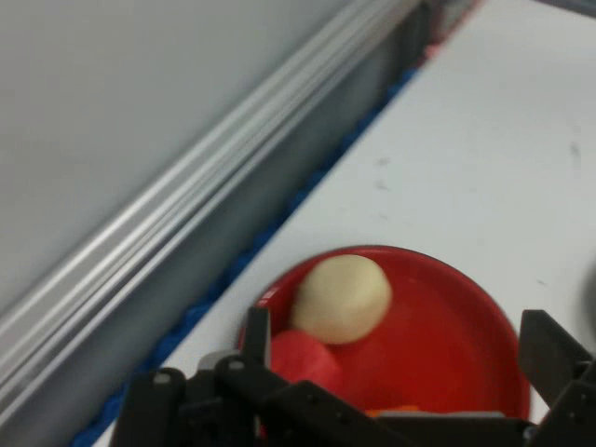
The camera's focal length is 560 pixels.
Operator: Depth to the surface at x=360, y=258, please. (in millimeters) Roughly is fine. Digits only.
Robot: 511
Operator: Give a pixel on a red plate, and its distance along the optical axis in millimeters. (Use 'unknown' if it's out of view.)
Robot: x=447, y=326, 517 millimeters
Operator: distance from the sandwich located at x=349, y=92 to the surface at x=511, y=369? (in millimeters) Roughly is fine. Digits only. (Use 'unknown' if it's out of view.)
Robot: unknown
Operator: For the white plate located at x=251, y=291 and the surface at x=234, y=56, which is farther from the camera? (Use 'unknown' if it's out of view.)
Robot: unknown
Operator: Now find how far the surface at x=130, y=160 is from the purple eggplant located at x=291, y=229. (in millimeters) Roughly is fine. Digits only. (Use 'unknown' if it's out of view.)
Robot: unknown
